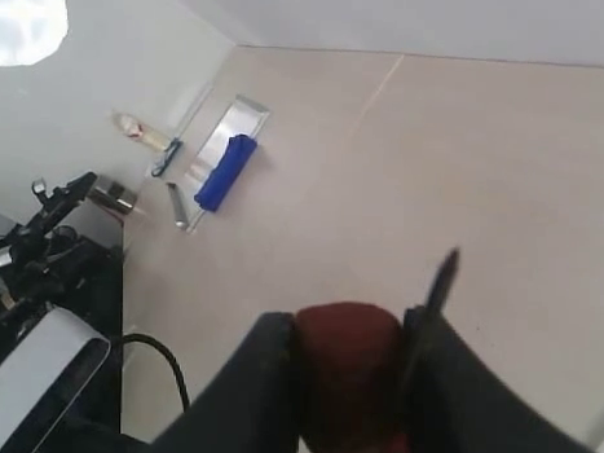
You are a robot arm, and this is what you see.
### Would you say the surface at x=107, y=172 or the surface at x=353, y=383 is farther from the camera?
The surface at x=107, y=172

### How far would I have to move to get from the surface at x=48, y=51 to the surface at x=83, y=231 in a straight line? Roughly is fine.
2 feet

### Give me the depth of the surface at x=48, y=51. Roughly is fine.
6 feet

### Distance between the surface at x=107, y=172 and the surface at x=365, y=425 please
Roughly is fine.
7 feet

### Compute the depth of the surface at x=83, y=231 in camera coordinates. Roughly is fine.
6 feet

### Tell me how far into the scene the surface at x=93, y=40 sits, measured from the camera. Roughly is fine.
6 feet

